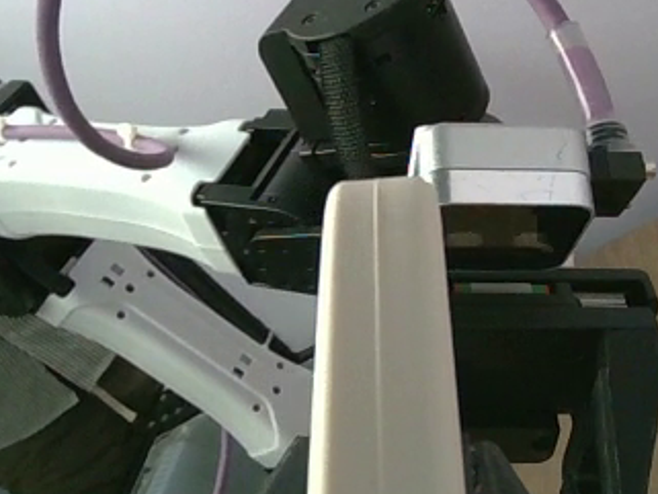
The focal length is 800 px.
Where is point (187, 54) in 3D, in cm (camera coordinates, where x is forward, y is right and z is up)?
(77.6, -13.5, 18.6)

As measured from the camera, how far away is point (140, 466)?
110.7cm

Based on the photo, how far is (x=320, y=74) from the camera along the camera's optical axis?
0.278 m

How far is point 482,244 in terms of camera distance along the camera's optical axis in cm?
21.2

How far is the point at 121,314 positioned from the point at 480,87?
324 millimetres

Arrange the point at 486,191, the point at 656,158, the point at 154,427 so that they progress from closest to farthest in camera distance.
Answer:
the point at 486,191 → the point at 656,158 → the point at 154,427

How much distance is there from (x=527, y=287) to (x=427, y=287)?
17.2cm

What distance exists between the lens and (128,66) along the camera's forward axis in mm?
799

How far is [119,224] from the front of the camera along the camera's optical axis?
42.8 centimetres

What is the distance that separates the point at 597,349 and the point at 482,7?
51.8 cm

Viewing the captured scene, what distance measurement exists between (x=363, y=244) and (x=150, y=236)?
351 mm

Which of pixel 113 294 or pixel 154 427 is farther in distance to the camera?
pixel 154 427

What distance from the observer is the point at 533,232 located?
203 mm

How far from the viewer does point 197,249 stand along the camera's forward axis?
39.4 cm

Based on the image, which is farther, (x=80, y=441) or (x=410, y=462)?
(x=80, y=441)

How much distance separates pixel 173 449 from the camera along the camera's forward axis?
3.515 ft

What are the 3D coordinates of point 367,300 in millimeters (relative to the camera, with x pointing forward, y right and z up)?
(75, 4, -5)
